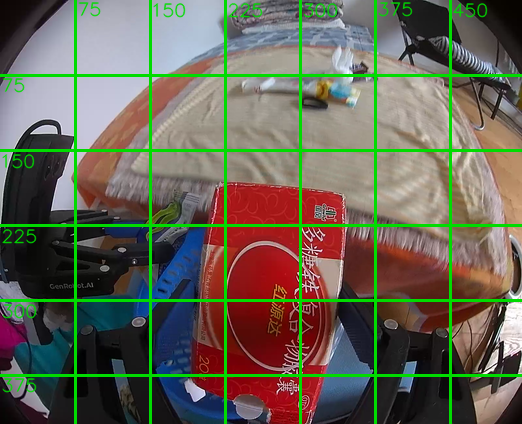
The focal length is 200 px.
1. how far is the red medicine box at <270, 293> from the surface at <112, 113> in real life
~99.5 centimeters
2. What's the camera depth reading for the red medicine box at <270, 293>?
The red medicine box at <270, 293> sits about 10.0 centimeters away.
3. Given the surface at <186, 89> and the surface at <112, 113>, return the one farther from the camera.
The surface at <112, 113>, I'd say.
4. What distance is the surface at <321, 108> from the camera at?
Looks like 23.2 centimeters.
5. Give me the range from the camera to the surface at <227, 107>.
Maybe 28.5 centimeters.
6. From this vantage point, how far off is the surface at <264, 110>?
Looks like 25.7 centimeters.
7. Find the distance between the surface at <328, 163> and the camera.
Roughly 19.4 centimeters.
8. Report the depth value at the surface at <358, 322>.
That's 7.6 centimeters.
